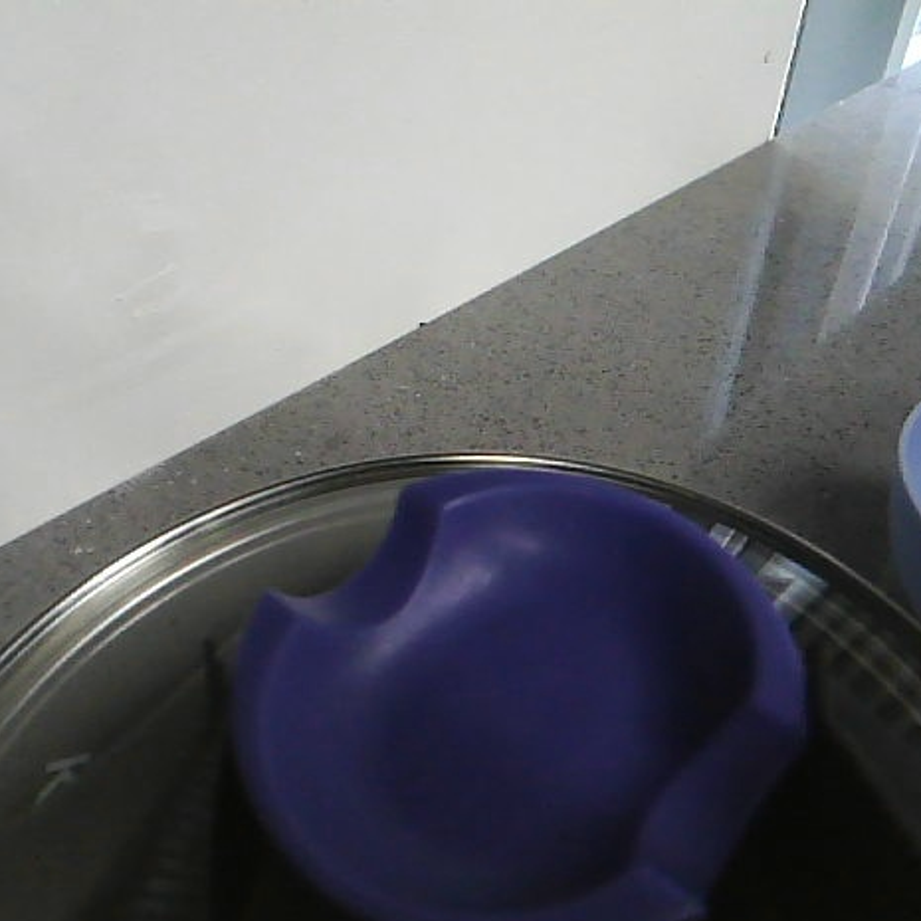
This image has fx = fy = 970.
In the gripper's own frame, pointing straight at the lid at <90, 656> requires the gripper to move down.
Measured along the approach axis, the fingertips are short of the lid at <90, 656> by 4.8 cm.
